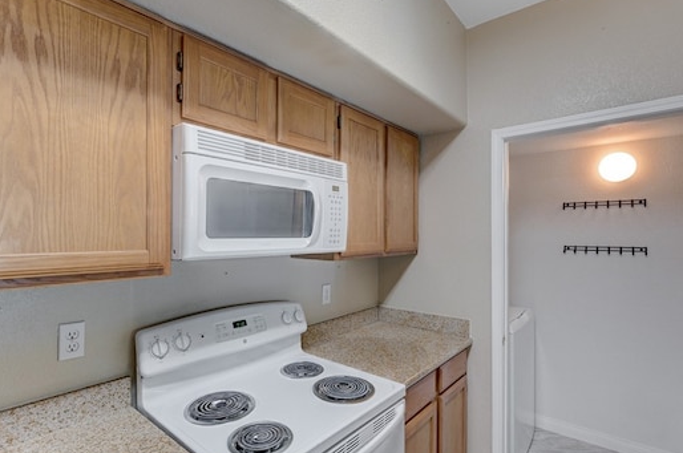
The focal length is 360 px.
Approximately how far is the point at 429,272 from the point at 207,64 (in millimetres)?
1618

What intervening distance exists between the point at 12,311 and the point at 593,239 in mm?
3329

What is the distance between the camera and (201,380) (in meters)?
1.34

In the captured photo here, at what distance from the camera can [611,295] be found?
2.67m

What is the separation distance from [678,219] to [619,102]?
4.58ft

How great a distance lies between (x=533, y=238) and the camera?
3027mm

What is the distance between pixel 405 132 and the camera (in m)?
2.16

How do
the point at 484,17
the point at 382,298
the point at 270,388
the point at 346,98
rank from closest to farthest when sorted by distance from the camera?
the point at 270,388
the point at 346,98
the point at 484,17
the point at 382,298

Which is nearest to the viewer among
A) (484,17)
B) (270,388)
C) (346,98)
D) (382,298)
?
(270,388)

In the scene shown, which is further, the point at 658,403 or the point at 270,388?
the point at 658,403

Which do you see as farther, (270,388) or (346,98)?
(346,98)

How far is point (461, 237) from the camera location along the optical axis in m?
2.09

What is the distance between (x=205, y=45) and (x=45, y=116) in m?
0.53

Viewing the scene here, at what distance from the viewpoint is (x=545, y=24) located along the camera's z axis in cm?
186

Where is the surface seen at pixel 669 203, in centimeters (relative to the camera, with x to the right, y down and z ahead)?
(220, -14, 251)

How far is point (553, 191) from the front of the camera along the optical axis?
2.96 m

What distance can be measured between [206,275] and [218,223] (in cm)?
47

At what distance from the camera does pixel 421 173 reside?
228 cm

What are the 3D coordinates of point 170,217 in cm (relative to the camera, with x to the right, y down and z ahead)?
(-51, -3, 106)

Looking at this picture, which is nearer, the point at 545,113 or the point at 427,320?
the point at 545,113

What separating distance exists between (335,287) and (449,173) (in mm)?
947

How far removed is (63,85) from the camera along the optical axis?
2.86 ft

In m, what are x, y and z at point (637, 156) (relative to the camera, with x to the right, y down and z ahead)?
(2.08, -0.49, 2.64)
